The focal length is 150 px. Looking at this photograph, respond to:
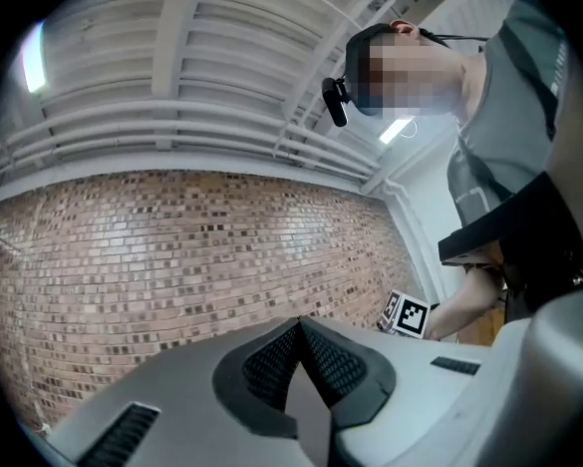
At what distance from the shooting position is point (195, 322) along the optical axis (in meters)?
0.726

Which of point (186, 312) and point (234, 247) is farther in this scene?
point (234, 247)

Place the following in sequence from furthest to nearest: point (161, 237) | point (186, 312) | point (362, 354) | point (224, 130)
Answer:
point (224, 130), point (161, 237), point (186, 312), point (362, 354)

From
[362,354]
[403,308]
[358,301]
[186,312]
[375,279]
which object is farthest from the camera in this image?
[375,279]

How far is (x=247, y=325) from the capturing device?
0.844 meters

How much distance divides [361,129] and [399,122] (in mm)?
788

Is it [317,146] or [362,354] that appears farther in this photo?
[317,146]

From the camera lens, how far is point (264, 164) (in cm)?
161.6

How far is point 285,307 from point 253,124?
171.7 centimetres

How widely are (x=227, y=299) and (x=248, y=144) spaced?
4.362ft

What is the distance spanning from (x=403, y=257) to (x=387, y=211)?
3.369ft

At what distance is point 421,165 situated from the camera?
6.517 ft

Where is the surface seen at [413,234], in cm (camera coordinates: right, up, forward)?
(226.7, -1.6, 230.7)

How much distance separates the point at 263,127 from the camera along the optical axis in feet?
4.531

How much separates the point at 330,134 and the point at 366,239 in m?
1.397

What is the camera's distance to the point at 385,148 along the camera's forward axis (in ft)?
6.905

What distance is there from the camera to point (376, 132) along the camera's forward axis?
1.828m

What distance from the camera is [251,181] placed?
1.429m

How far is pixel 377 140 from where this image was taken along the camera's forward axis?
6.449 feet

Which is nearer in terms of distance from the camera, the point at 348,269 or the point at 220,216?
the point at 220,216

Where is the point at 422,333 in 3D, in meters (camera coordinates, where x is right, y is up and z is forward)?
(0.217, -0.169, 0.169)

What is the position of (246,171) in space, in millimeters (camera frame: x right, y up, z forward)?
(-460, 635, 1449)

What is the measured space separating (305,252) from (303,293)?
1.174 feet
